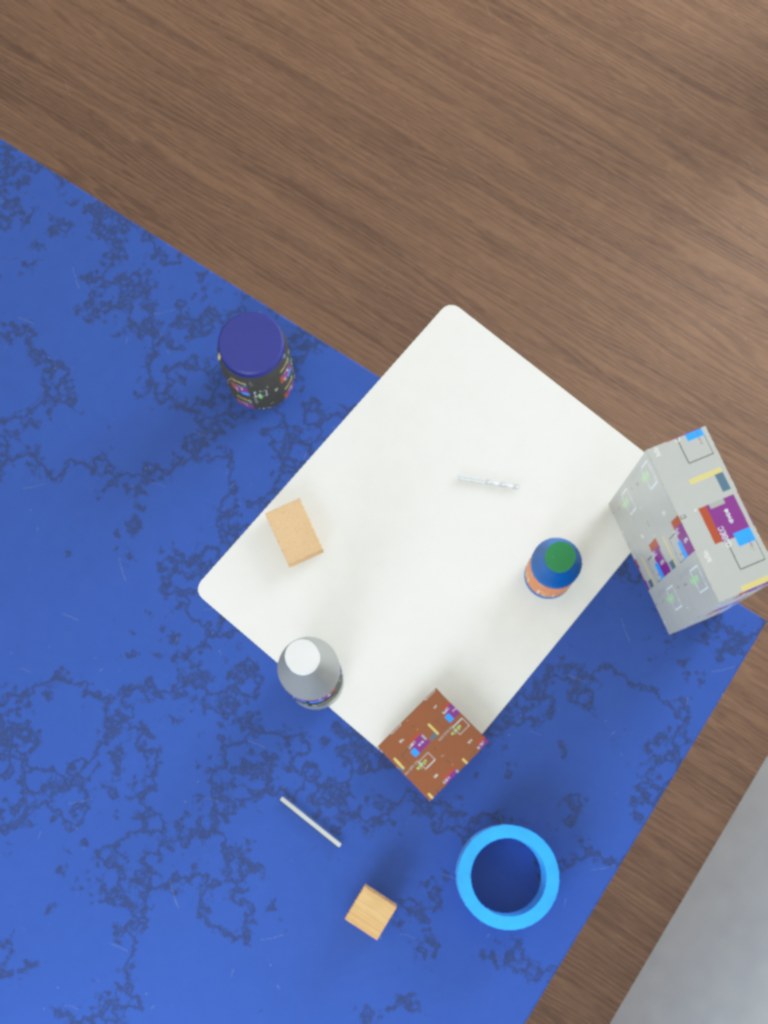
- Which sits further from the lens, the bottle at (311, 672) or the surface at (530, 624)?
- the surface at (530, 624)
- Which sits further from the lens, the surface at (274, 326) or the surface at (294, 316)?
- the surface at (294, 316)
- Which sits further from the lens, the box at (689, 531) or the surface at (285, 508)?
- the surface at (285, 508)
